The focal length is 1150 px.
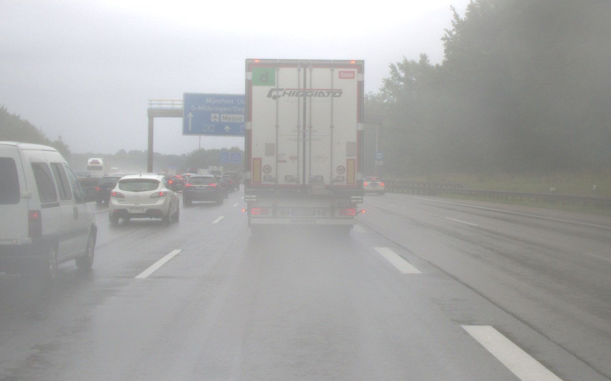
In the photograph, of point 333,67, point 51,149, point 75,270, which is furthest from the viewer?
point 333,67

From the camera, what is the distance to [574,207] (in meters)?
56.0

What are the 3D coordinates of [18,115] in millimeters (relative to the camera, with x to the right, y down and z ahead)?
(-3498, -913, 14047)

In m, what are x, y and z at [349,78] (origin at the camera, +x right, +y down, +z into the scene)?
(0.96, -2.41, 24.95)

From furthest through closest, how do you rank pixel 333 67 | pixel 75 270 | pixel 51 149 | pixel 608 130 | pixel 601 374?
pixel 608 130, pixel 333 67, pixel 51 149, pixel 75 270, pixel 601 374

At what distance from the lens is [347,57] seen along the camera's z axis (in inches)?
982

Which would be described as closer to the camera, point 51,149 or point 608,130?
point 51,149

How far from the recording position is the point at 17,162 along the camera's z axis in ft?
45.9

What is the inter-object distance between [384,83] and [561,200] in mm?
39165

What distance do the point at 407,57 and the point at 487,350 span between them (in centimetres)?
1566

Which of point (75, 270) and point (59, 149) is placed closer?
point (75, 270)

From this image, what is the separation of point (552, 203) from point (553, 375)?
5313 cm

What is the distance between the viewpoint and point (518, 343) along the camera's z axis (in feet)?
33.7

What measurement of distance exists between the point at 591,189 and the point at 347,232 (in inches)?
1514

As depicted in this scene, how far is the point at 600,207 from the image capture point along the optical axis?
2068 inches

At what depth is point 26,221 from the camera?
550 inches

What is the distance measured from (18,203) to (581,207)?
4425 centimetres

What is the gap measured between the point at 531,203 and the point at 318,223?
41518 millimetres

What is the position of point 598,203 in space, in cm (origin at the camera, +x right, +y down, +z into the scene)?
(1400, 63, 5500)

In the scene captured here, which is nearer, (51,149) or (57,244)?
(57,244)

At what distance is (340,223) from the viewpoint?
25044 mm

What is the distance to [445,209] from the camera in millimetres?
24777

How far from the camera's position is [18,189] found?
14.0 m
